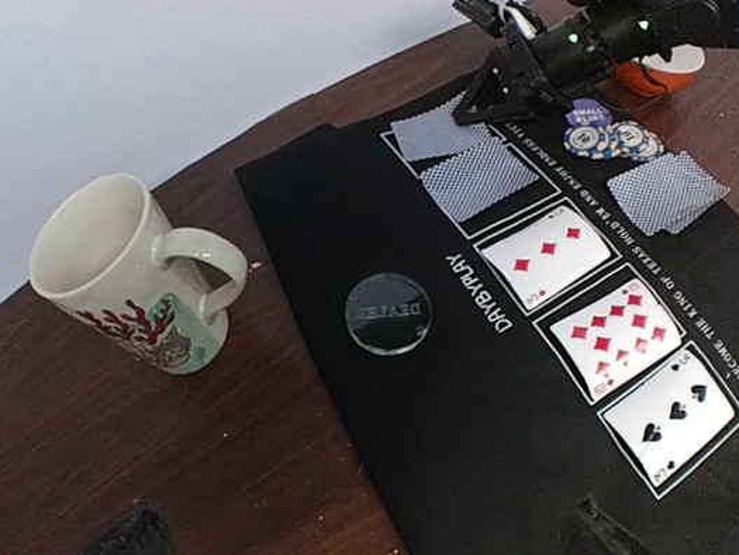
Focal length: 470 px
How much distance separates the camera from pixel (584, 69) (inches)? 13.2 inches
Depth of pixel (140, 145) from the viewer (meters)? 0.441 meters
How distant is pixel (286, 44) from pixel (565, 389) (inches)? 16.5 inches
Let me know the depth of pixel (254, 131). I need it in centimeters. 48.7 centimeters
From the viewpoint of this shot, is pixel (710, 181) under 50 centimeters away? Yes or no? Yes
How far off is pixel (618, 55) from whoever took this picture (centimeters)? 31.9 centimeters
